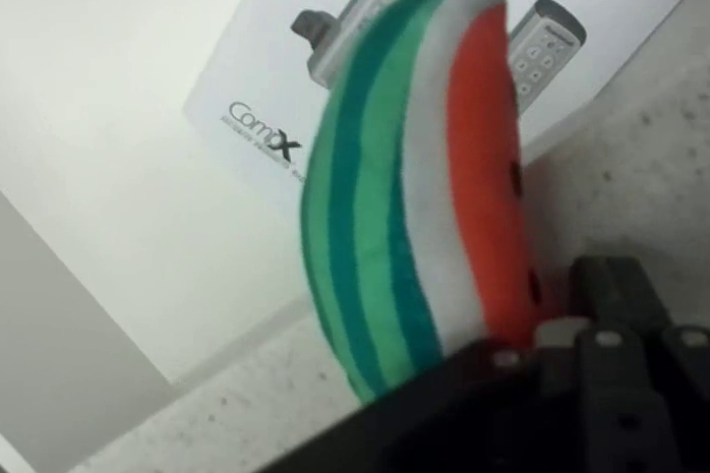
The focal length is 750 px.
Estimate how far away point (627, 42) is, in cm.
31.4
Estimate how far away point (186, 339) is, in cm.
40.0
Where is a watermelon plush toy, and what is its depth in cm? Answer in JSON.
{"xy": [424, 284], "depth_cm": 14.3}
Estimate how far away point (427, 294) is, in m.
0.143
